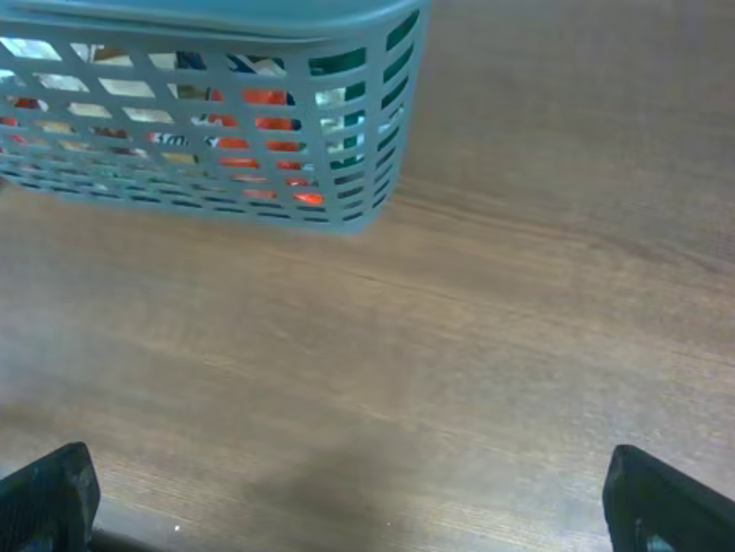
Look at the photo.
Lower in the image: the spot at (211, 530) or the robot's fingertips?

the spot at (211, 530)

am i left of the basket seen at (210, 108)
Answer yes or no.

no

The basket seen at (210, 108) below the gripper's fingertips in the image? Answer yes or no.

no

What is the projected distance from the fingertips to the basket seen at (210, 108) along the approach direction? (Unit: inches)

7.9 inches

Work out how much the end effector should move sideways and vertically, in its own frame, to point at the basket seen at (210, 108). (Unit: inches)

2.9 inches left / 1.7 inches up

